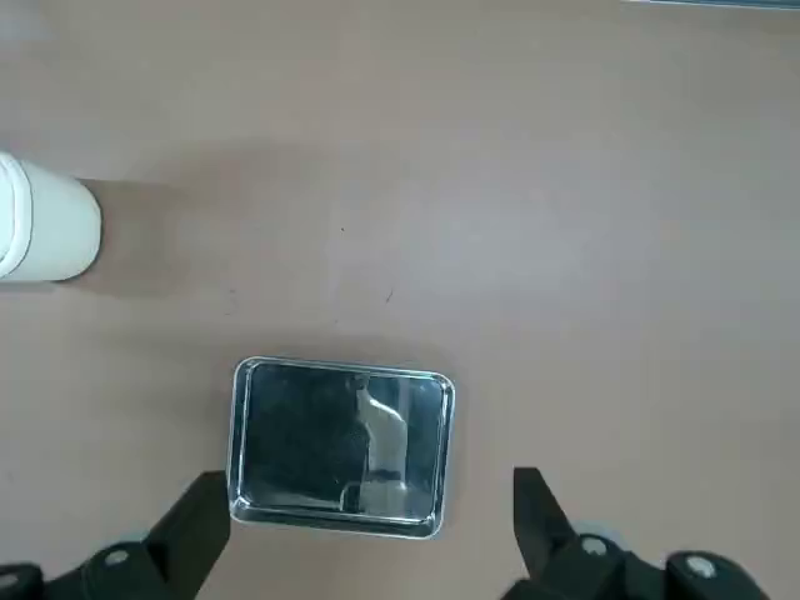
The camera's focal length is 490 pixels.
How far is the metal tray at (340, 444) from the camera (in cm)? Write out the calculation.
Real size ≈ 26.4 cm
Edge pixels: (230, 436), (446, 457)
Apparent size = √((446 − 230)² + (457 − 436)²) = 217 px
Distance from the camera = focal length × real size / apparent size = 490 × 26.4 / 217 = 59.6 cm
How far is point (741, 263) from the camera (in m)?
0.582
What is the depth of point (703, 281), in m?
0.583
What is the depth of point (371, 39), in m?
0.579
